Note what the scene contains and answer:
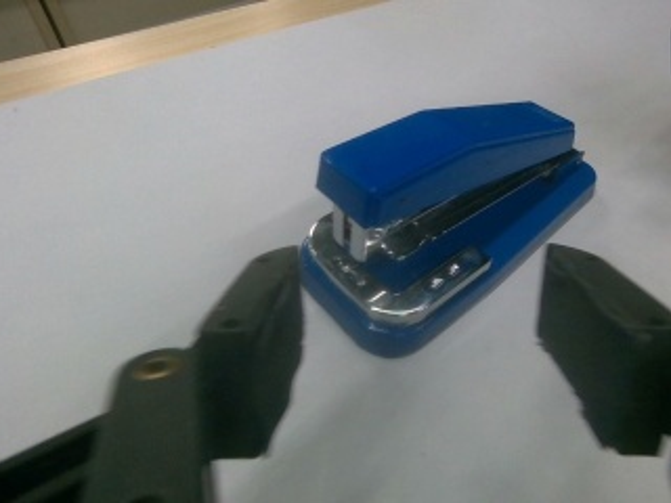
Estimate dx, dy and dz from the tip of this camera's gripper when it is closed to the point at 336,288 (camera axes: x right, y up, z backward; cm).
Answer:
(-2.0, -0.5, -4.1)

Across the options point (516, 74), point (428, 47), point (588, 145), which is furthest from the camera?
point (428, 47)

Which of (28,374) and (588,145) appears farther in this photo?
(588,145)

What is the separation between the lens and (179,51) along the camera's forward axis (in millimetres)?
335

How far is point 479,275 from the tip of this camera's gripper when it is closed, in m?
0.052

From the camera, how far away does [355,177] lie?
0.119 m

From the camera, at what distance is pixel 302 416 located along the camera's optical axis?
0.134 metres

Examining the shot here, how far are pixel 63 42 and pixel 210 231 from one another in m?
1.323

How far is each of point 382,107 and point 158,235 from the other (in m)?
0.133

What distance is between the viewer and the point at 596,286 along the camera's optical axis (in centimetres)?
7.8

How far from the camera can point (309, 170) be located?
0.209 metres

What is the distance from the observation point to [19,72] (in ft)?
1.030

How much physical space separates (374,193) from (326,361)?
5.9cm

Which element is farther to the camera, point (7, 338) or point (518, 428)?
point (7, 338)

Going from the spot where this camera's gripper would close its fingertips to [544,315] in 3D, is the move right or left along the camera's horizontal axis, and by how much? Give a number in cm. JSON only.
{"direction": "right", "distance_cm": 2.4}

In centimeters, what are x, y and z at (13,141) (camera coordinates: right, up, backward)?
(-14.9, 5.1, -22.5)

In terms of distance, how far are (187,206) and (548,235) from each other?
0.486 ft

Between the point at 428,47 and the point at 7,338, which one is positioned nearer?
the point at 7,338

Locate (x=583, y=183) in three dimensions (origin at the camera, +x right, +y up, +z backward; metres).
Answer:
(0.107, 0.029, -0.187)

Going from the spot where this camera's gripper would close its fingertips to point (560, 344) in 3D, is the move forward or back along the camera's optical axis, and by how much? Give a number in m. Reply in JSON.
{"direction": "back", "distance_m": 0.026}

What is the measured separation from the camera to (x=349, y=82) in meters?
0.262

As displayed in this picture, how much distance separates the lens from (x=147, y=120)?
0.775ft

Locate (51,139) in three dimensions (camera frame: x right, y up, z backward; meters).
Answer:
(-0.133, 0.053, -0.227)

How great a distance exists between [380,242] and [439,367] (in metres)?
0.045

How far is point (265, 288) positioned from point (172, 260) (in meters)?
0.106

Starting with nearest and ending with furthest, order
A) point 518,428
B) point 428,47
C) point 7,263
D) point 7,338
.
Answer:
point 518,428 → point 7,338 → point 7,263 → point 428,47

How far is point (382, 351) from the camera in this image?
0.476 ft
